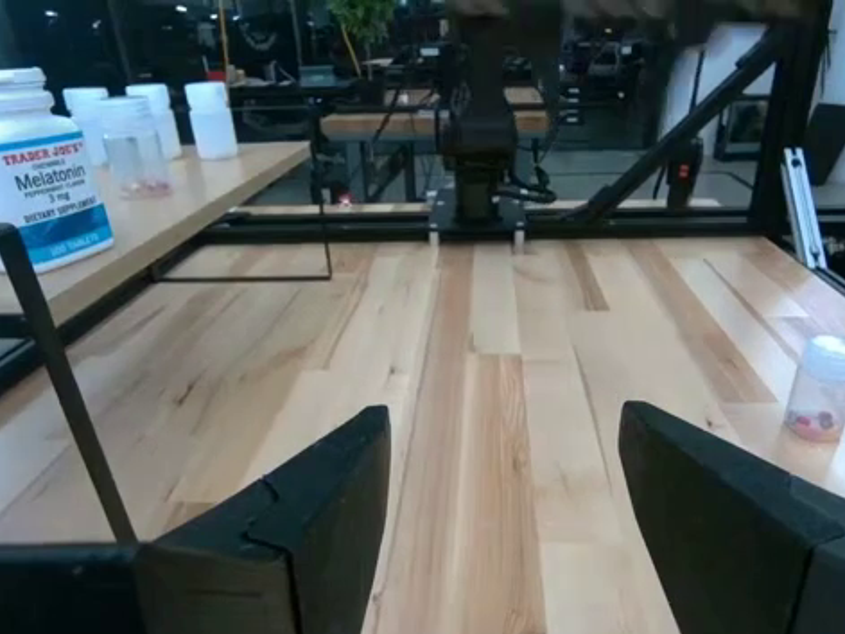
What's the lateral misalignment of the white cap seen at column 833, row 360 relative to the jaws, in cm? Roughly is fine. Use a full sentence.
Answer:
To be in line with the white cap seen at column 833, row 360, the fingertips should slide 22 cm to the right.
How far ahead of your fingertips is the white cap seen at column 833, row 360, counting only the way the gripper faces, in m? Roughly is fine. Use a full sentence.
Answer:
Looking down the gripper's axis, the fingertips are behind the white cap seen at column 833, row 360 by 0.23 m.
